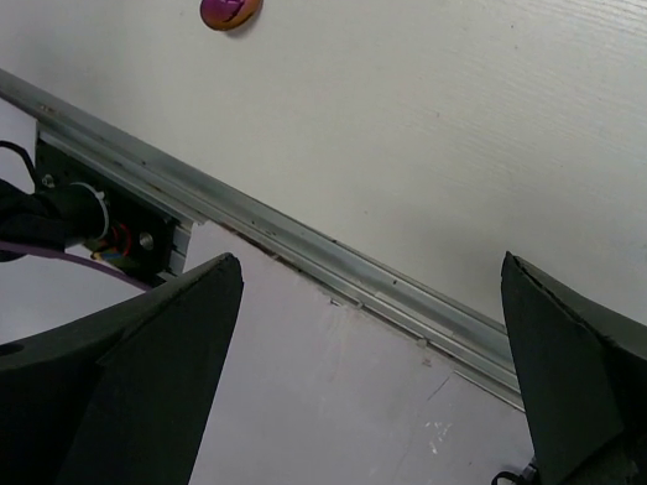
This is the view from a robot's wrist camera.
For the fingertips to be even with the iridescent spoon at 233,0, the arm must advance 0.29 m.
In this image, the iridescent spoon at 233,0 sits on the gripper's left.
